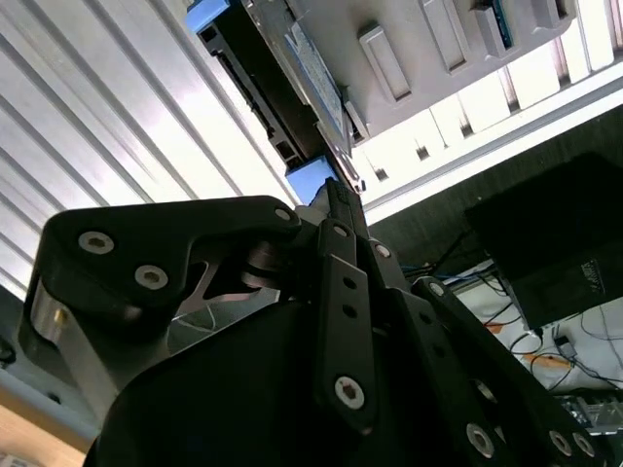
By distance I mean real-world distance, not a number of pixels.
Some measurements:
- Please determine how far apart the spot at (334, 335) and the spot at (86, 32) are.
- 12.6 inches
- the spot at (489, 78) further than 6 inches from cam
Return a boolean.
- true
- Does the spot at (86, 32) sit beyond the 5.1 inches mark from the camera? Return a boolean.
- true
